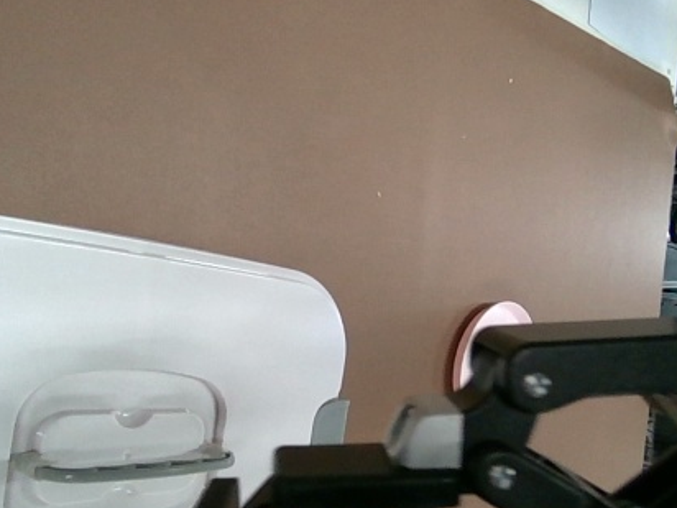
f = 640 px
Query: I need to know if the spot at (x=301, y=188) is closer than 29 centimetres to the camera.
Result: No.
Query: closer one? the spot at (x=644, y=283) / the spot at (x=474, y=420)
Result: The spot at (x=474, y=420).
Query: Quick one: depth of the spot at (x=419, y=495)?
Result: 11.7 centimetres.
